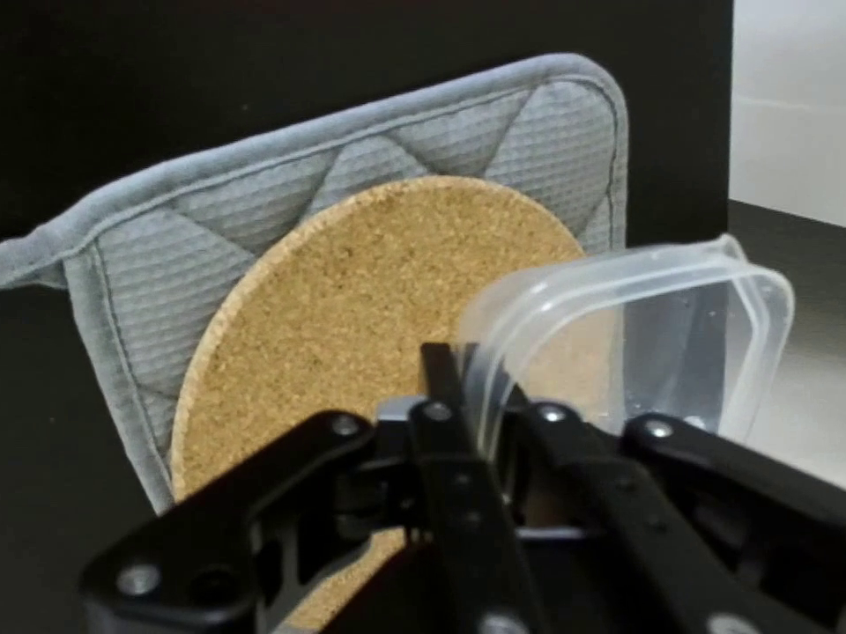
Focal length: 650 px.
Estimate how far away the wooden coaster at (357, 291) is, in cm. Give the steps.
Real size ~ 14.2 cm
Edge pixels: (171, 460), (506, 188)
Apparent size = sqrt((506 - 171)**2 + (460 - 188)**2) = 432 px
Distance from the camera = focal length * real size / apparent size = 650 * 14.2 / 432 = 21.4 cm
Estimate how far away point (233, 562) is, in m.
0.09
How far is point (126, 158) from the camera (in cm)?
18.0
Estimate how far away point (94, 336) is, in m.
0.19
